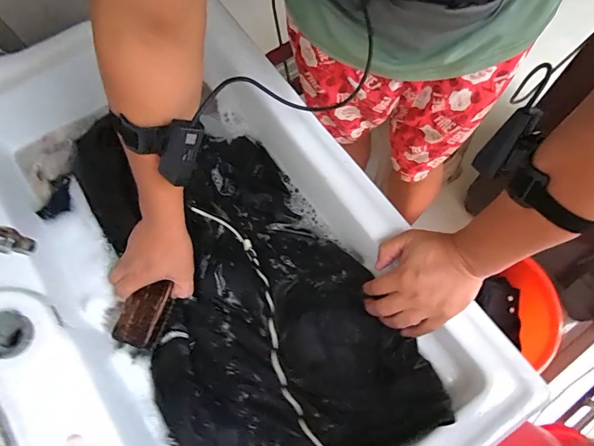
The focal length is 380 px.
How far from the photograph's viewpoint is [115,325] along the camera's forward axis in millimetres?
547

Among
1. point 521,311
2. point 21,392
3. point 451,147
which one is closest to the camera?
point 21,392

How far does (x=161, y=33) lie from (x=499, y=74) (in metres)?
0.470

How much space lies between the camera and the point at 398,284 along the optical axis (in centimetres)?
43.3

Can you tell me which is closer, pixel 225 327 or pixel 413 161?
pixel 225 327

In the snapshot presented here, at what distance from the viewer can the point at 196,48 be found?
0.401 meters

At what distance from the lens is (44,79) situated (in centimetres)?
63.7

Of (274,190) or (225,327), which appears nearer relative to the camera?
(225,327)

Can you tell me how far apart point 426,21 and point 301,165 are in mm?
265

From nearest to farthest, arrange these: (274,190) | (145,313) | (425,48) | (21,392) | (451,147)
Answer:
(21,392) → (425,48) → (145,313) → (274,190) → (451,147)

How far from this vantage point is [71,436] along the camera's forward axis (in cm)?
41.1

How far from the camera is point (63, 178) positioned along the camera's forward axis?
646mm

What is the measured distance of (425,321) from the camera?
1.432 ft

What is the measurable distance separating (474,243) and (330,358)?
0.777 feet

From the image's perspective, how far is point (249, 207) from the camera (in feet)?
1.979

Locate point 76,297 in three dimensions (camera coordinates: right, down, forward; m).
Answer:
(-0.300, 0.103, 0.530)

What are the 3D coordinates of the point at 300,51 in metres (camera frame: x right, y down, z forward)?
(0.008, -0.285, 0.658)

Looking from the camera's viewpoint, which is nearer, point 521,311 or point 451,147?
point 451,147

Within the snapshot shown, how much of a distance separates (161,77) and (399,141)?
499mm

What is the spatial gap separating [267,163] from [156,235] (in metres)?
0.214

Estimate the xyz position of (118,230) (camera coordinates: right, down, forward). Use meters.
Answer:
(-0.270, 0.013, 0.591)

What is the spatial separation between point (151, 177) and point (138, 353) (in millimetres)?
247

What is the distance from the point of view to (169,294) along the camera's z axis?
550 mm
